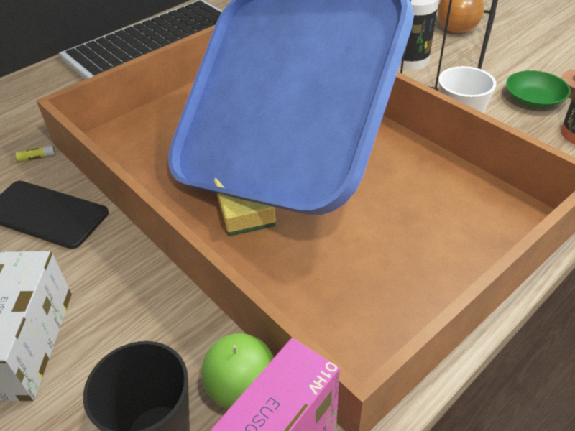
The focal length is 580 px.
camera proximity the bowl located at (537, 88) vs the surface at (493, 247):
the surface at (493, 247)
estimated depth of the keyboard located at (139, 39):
102.1 cm
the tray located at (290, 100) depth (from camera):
68.8 cm
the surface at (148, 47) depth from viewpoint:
100.4 cm
